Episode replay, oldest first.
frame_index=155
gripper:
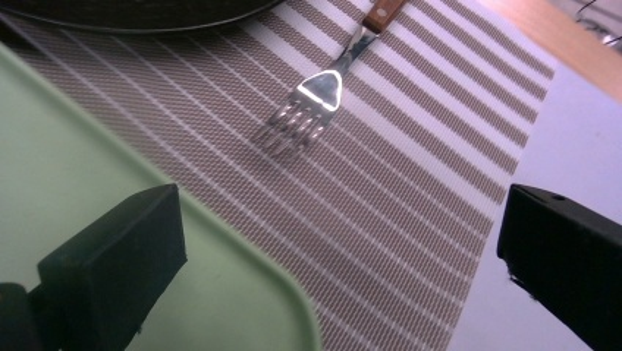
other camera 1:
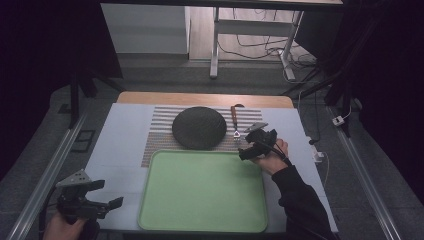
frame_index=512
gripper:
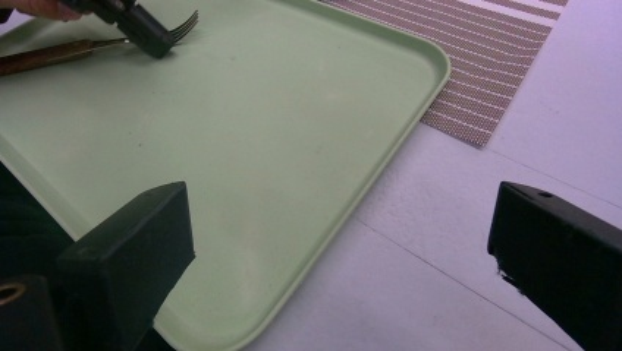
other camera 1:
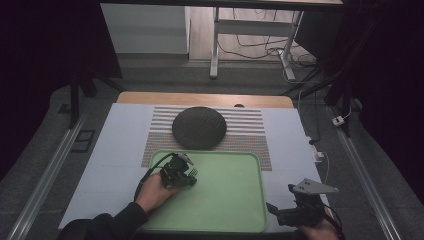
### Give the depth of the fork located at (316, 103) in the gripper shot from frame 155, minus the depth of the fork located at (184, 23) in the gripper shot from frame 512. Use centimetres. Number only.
-14.1

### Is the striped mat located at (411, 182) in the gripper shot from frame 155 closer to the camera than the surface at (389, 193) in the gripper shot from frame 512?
yes

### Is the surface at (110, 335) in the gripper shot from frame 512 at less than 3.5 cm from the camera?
no

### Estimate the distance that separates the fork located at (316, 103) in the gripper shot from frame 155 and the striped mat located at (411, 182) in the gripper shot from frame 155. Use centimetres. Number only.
6.3

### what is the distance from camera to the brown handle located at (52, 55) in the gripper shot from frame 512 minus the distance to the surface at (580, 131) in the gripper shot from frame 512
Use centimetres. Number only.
7.9

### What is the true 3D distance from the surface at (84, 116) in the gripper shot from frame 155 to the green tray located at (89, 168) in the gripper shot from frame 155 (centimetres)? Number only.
2.0

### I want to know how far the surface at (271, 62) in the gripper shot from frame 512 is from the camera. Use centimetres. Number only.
27.1

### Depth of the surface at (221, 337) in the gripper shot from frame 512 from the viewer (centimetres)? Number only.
16.4

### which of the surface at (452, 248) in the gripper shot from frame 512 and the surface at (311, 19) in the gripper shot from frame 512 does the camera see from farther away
surface at (311, 19) in the gripper shot from frame 512

